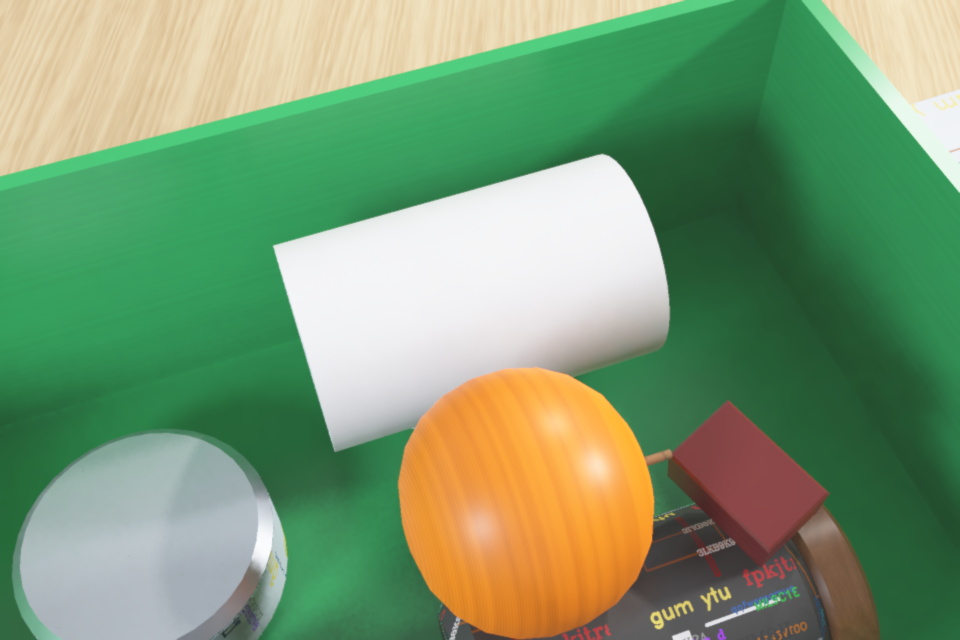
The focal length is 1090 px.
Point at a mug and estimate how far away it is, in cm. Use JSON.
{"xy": [475, 293], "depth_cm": 32.6}
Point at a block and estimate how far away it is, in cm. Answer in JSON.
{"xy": [745, 483], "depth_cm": 29.3}
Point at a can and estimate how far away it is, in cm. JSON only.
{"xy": [152, 544], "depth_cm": 35.2}
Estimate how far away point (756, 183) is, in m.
0.447
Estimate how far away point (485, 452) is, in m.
0.259
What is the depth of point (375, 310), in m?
0.321
